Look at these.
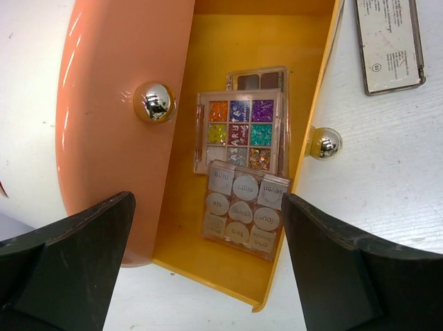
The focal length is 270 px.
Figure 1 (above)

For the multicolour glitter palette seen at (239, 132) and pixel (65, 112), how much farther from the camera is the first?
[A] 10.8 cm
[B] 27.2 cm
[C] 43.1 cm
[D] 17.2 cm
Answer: [A] 10.8 cm
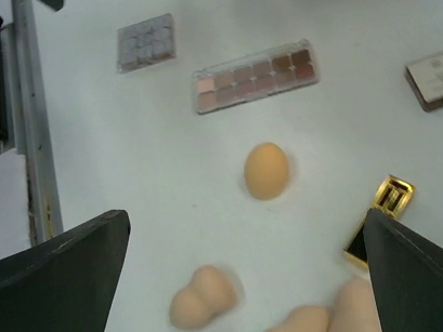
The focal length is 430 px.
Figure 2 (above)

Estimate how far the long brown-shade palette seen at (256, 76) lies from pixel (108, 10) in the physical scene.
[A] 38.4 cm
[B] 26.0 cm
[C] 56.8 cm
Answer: [B] 26.0 cm
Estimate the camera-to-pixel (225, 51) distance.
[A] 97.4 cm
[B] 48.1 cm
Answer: [B] 48.1 cm
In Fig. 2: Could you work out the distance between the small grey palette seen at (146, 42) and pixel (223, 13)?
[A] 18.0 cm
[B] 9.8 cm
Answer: [B] 9.8 cm
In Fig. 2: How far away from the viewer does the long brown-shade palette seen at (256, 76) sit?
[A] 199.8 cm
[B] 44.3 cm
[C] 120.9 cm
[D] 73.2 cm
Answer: [B] 44.3 cm
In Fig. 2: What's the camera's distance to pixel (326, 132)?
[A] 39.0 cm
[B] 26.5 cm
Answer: [A] 39.0 cm
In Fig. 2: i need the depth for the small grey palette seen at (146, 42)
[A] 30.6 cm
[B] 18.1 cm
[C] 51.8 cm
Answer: [C] 51.8 cm
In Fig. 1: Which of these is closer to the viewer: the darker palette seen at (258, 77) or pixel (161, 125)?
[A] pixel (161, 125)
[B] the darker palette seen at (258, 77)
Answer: [A] pixel (161, 125)
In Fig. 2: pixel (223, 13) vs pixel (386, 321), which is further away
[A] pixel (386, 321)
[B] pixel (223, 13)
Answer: [B] pixel (223, 13)
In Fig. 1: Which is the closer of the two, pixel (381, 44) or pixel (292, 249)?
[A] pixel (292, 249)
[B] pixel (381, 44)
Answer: [A] pixel (292, 249)
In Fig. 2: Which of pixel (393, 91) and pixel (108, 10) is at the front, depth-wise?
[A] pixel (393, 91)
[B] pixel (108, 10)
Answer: [A] pixel (393, 91)
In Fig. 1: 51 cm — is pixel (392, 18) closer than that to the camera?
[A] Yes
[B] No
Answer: [A] Yes
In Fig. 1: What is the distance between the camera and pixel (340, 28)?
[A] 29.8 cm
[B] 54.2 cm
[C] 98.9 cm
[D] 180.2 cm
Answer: [A] 29.8 cm
